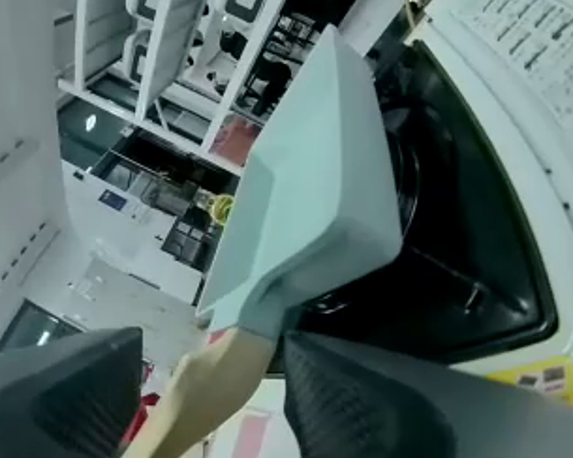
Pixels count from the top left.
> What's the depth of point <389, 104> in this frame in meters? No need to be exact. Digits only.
0.2
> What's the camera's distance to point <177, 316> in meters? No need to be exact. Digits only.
3.8
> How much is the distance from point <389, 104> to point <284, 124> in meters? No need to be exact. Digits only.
0.1
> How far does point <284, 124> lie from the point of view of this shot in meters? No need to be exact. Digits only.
0.3
